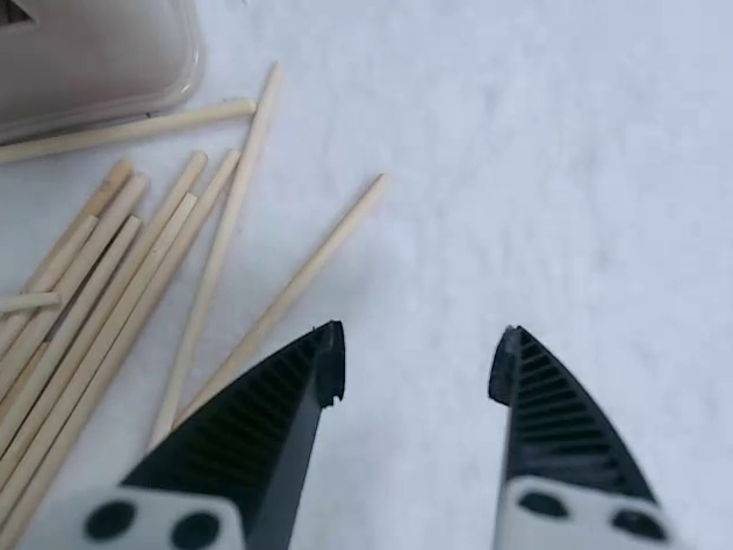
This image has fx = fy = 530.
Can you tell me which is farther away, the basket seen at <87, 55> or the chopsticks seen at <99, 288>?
the chopsticks
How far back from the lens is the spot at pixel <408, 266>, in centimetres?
about 20.0 cm
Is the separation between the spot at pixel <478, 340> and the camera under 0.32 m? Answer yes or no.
yes
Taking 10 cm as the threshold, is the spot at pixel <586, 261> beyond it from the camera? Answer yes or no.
yes
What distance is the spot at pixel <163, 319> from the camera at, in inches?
about 7.6 in
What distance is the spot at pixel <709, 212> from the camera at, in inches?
about 8.2 in
